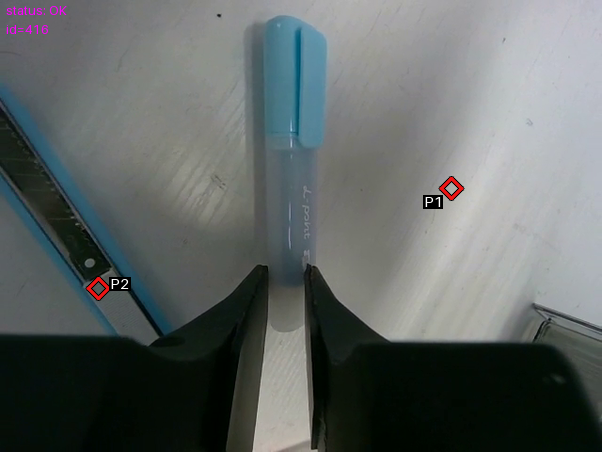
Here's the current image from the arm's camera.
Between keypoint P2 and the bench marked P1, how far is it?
170 mm
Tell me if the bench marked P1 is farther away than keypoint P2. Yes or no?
Yes
